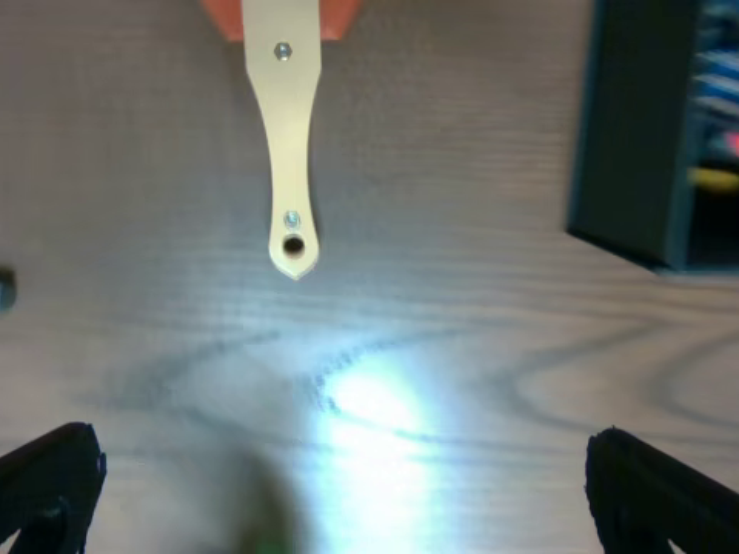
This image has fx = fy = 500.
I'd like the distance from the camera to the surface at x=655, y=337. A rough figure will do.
roughly 297 mm
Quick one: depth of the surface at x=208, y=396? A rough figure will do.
roughly 275 mm
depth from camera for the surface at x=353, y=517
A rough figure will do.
roughly 307 mm
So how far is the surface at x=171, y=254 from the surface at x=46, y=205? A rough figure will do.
roughly 64 mm
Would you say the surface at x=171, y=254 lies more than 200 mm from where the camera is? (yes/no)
yes
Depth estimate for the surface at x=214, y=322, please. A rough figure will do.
roughly 264 mm
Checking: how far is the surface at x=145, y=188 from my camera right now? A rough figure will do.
roughly 243 mm
